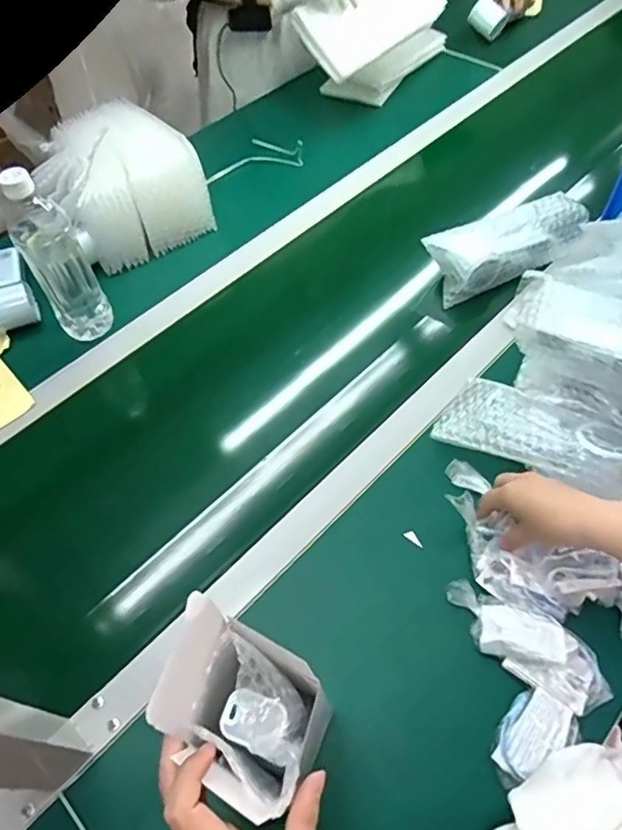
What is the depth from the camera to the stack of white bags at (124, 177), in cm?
82.5
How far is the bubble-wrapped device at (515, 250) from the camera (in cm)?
76.2
